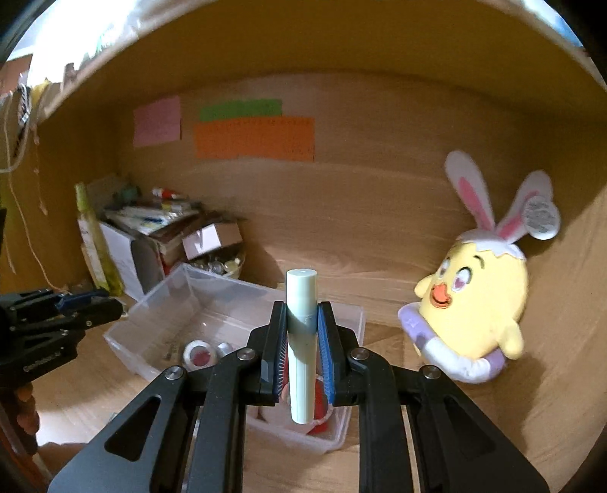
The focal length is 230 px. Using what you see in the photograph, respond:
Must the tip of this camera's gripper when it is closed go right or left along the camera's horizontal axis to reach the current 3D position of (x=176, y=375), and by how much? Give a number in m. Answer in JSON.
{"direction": "left", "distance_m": 0.040}

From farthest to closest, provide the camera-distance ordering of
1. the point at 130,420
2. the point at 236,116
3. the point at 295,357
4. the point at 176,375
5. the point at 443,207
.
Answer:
the point at 236,116
the point at 443,207
the point at 295,357
the point at 176,375
the point at 130,420

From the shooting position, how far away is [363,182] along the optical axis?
30.2 cm

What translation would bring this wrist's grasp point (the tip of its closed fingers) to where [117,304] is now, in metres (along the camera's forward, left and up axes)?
(0.023, 0.156, -0.008)

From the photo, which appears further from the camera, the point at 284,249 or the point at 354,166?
the point at 284,249

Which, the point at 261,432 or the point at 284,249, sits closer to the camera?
the point at 261,432

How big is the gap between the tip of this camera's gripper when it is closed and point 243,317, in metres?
0.215

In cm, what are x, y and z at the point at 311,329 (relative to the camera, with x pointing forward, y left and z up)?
(11.3, -0.6, -3.9)

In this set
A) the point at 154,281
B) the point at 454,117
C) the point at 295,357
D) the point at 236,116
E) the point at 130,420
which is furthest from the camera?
the point at 154,281

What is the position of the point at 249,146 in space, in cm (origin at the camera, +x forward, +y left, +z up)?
(32.2, 7.5, 15.9)

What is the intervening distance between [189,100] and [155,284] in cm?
32.1

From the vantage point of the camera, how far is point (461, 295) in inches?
7.91

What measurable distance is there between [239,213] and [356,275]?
0.719ft

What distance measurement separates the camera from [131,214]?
0.322 meters

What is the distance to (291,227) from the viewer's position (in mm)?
365

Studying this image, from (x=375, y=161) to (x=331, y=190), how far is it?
75 millimetres

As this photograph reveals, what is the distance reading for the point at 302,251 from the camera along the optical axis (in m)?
0.379

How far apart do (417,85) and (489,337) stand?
30.7cm

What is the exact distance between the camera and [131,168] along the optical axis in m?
0.400

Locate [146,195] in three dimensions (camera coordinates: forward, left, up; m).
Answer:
(0.420, 0.331, 0.123)

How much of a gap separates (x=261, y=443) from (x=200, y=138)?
43.2cm

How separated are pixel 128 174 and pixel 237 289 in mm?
400

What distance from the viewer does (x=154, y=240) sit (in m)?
0.313

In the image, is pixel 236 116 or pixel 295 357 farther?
pixel 236 116

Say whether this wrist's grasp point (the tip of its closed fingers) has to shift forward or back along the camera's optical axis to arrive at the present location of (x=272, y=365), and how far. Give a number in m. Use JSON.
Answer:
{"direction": "back", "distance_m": 0.060}

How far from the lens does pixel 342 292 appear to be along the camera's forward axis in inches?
15.38

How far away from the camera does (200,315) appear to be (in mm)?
329
